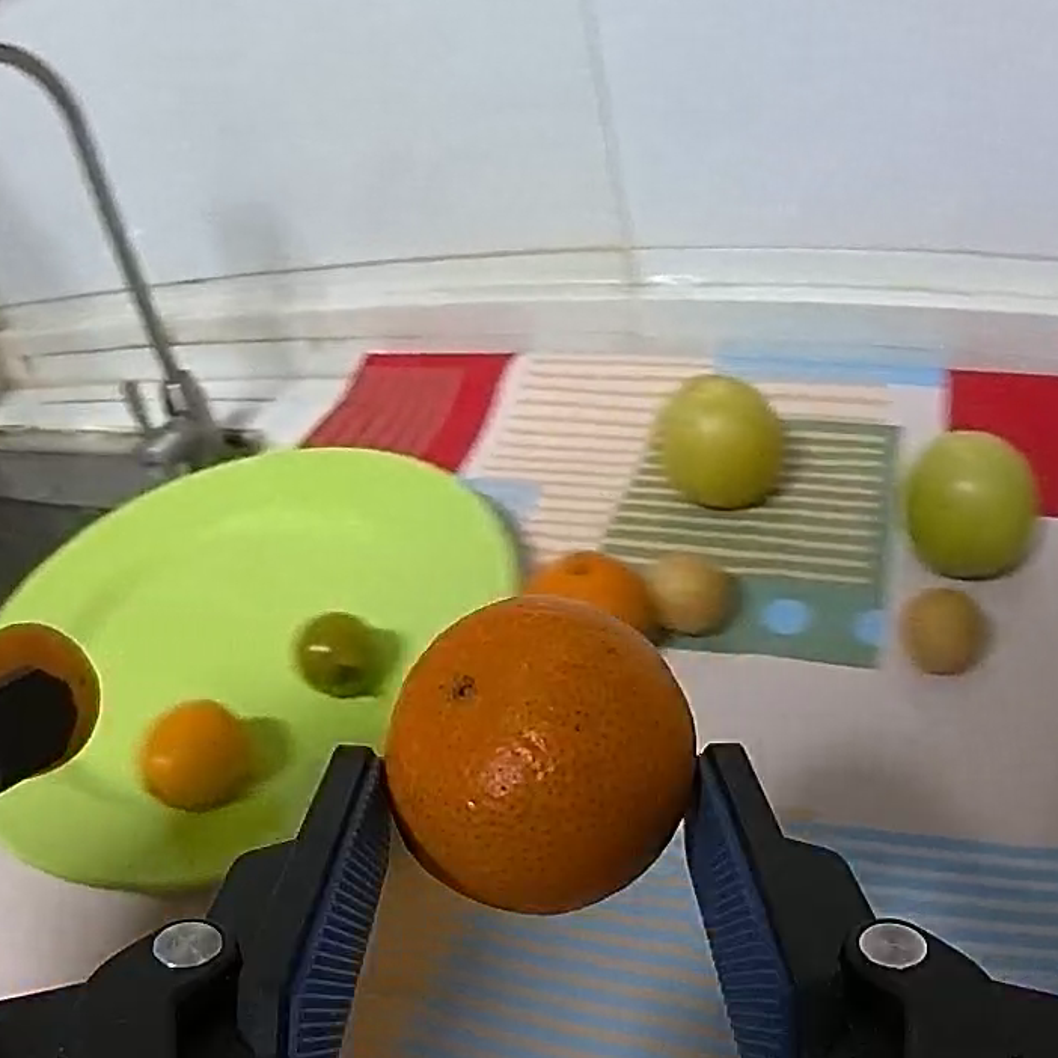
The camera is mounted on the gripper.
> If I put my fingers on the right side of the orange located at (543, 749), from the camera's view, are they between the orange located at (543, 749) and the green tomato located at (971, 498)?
yes
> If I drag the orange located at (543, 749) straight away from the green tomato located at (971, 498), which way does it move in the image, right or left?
left
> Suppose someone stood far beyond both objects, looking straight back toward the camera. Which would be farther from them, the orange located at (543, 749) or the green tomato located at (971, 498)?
the orange
